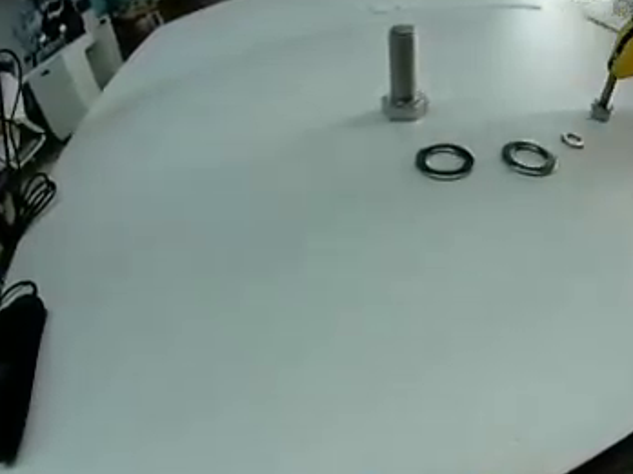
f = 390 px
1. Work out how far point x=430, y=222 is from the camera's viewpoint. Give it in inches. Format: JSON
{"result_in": 7.6}
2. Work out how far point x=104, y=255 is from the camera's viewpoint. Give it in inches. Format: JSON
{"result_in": 9.6}
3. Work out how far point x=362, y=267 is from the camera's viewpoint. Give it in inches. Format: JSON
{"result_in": 7.2}
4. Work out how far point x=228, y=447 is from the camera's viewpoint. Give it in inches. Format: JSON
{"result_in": 5.5}
